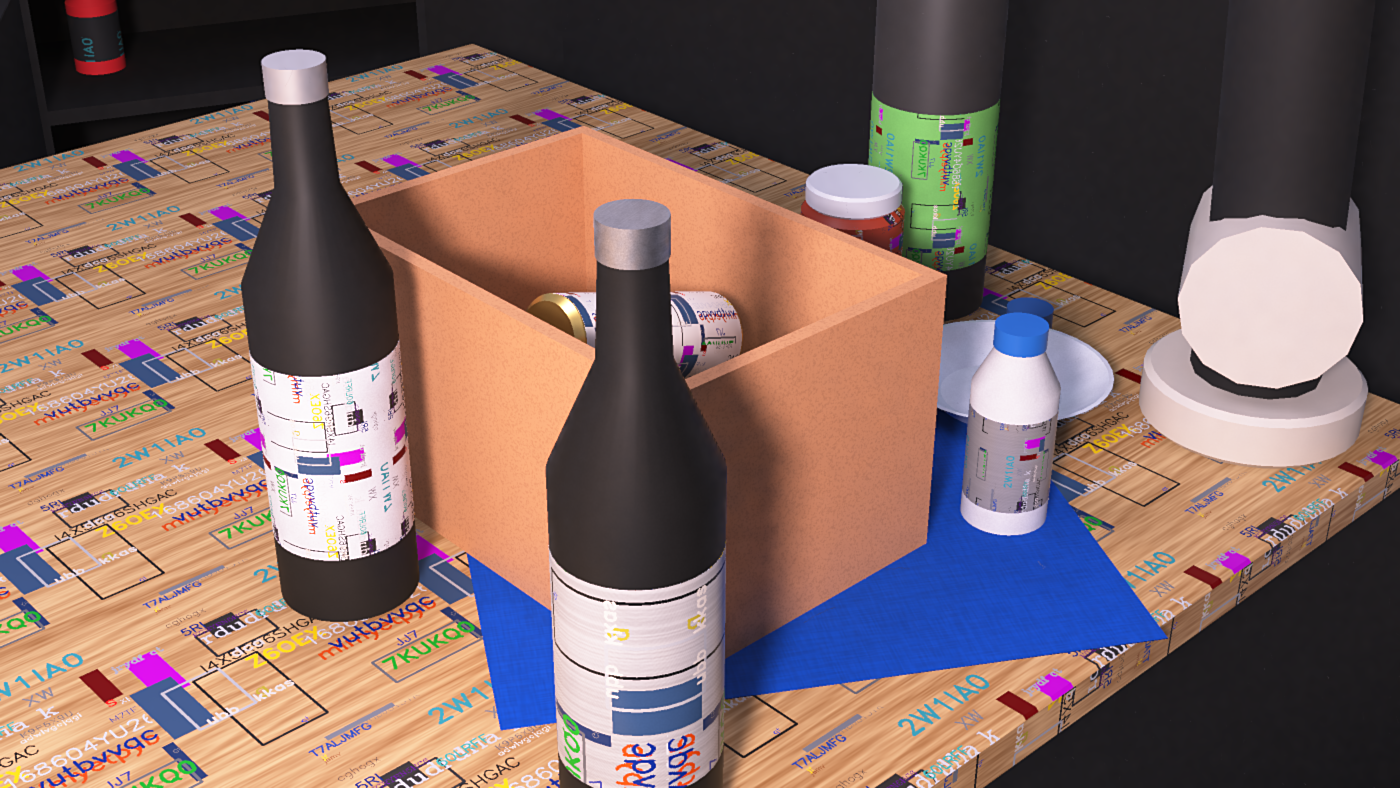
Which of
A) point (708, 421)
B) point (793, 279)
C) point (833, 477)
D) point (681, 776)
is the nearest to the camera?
point (681, 776)

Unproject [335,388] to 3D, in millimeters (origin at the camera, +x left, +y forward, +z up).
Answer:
(182, 908, 3)

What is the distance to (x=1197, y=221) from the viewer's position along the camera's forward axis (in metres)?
1.143

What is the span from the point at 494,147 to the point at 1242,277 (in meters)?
0.729

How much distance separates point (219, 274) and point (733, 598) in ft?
1.960

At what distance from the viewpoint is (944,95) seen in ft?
3.962

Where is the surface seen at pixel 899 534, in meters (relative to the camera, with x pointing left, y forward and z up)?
(-0.112, 1.020, -0.079)

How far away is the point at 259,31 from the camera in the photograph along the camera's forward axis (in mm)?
2213

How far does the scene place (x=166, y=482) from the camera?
3.606 feet

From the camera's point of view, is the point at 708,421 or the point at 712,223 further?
the point at 712,223

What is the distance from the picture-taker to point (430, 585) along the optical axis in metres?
1.006

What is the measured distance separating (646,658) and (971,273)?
1.962 ft

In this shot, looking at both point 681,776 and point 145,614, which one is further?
point 145,614

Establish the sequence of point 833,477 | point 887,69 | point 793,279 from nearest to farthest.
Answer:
point 833,477, point 793,279, point 887,69

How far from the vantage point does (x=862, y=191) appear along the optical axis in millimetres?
1177

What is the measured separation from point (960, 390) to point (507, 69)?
74.1 cm

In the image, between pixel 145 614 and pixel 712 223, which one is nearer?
pixel 145 614

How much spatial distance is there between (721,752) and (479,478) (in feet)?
0.802

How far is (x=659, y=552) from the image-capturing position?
0.737m

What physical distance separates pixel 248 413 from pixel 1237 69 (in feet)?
2.121

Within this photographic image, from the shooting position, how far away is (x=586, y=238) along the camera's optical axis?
1175 mm

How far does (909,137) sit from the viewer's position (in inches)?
48.34

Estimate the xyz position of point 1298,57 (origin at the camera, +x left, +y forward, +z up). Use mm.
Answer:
(-336, 1019, 189)
